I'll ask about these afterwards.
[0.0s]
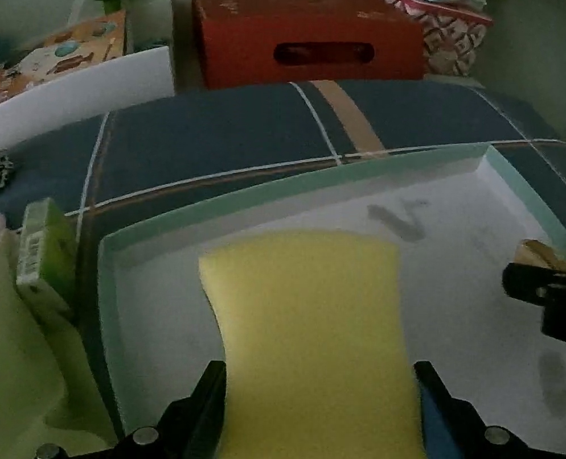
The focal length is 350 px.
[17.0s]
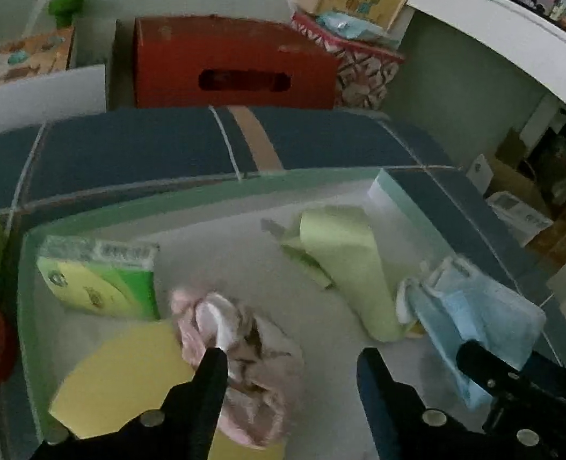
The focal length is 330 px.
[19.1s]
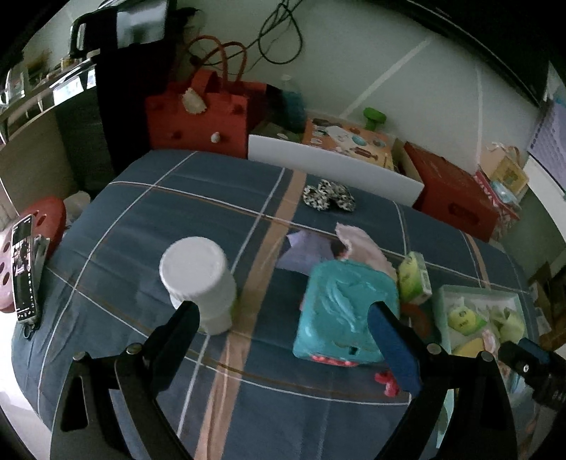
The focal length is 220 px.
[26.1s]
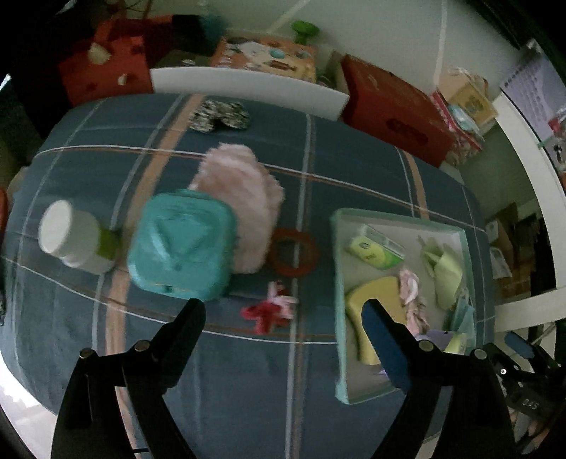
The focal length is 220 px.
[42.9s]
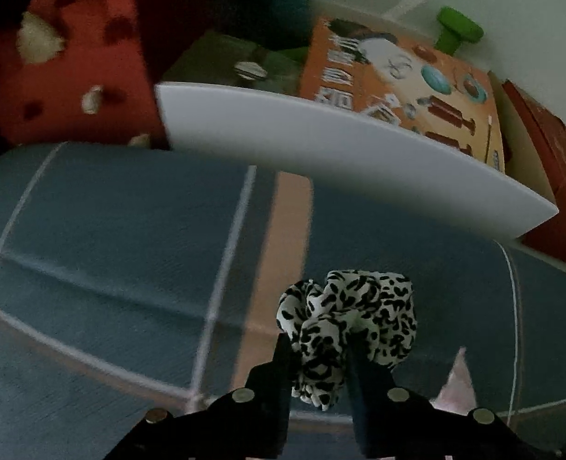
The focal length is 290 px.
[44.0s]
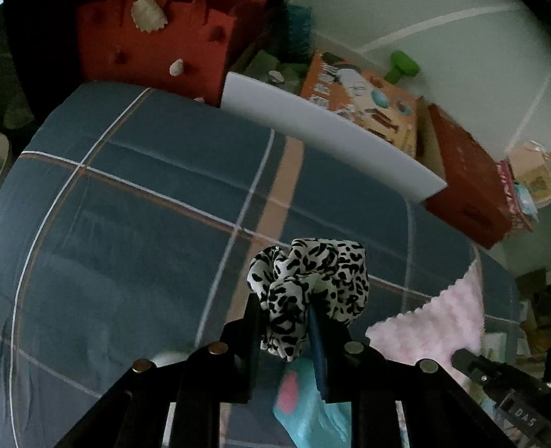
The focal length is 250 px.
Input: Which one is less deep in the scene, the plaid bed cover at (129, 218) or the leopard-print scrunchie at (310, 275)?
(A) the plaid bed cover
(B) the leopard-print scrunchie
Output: B
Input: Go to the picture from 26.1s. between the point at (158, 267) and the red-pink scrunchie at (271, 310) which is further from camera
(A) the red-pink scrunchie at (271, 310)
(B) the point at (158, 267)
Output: A
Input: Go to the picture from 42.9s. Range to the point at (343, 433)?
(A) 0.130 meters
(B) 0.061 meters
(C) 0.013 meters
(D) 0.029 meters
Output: A
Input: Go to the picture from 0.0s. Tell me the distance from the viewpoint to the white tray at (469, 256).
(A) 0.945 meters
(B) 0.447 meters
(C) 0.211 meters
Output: C
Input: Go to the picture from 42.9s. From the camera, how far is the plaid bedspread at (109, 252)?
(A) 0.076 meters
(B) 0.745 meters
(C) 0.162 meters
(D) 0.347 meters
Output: C
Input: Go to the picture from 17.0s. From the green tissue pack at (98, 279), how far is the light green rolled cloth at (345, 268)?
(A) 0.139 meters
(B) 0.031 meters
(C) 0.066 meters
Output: A
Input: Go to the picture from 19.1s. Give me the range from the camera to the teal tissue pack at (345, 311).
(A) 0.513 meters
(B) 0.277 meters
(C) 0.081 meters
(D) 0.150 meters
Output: D
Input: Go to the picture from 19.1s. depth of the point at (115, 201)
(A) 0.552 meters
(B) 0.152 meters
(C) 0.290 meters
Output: C
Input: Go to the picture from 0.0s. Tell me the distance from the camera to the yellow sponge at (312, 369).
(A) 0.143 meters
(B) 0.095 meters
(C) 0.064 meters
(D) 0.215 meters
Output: B
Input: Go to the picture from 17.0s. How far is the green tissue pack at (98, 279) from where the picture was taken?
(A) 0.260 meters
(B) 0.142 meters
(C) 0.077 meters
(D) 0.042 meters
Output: B
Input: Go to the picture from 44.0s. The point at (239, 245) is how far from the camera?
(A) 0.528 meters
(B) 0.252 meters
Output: B
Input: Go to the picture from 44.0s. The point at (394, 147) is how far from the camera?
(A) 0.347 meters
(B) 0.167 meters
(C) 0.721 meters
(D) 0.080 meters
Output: A
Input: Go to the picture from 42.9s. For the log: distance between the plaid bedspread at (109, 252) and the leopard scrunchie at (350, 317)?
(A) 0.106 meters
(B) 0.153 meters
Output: B
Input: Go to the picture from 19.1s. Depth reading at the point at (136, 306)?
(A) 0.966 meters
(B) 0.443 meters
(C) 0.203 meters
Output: C
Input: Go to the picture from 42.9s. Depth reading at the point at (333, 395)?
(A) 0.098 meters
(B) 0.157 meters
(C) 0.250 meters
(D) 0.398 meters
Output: A
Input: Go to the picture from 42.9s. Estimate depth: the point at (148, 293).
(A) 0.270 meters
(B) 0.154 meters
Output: B
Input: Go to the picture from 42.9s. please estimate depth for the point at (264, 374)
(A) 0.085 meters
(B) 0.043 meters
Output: A
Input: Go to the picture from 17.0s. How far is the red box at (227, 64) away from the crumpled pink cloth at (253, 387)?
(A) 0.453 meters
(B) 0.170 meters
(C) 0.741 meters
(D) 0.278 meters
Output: A
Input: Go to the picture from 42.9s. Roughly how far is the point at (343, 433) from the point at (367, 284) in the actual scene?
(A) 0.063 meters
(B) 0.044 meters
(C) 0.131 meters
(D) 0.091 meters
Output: D
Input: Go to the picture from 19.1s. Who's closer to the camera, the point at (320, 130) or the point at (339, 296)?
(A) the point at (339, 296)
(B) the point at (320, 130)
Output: A
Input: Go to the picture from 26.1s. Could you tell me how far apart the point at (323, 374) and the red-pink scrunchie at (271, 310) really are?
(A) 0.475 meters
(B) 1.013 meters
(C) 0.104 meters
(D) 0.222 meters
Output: C
